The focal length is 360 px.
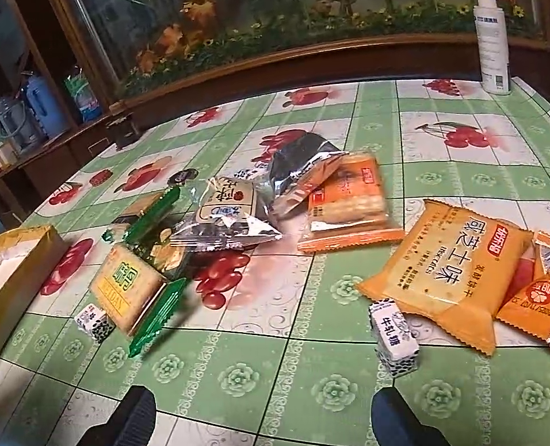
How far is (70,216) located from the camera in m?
0.459

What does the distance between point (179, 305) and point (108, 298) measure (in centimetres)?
5.5

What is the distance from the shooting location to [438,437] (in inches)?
2.91

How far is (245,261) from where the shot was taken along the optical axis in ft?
0.834

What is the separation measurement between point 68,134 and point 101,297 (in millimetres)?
1549

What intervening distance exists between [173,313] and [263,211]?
0.096 meters

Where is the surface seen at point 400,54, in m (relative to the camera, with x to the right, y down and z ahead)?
(0.417, -0.590, 1.058)

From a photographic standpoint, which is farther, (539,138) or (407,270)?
(539,138)

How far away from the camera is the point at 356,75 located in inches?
45.01

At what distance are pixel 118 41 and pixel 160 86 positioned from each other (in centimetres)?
31.7

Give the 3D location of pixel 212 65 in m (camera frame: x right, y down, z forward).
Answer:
(-0.229, -0.621, 1.269)

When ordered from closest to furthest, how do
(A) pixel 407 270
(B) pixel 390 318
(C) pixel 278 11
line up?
(B) pixel 390 318, (A) pixel 407 270, (C) pixel 278 11

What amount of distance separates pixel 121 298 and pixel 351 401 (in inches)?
6.54

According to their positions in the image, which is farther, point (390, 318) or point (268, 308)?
point (268, 308)

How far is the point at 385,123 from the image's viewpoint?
395 millimetres

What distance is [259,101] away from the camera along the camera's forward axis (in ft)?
1.946

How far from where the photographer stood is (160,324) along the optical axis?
207 millimetres

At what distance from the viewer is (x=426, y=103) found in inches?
16.81

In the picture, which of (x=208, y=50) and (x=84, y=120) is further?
(x=84, y=120)

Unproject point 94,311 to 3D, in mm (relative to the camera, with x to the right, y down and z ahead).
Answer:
(-137, 62, 237)

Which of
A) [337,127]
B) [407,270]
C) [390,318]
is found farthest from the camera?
[337,127]

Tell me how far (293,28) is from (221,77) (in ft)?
1.073

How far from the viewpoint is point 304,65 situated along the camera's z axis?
1.166 m
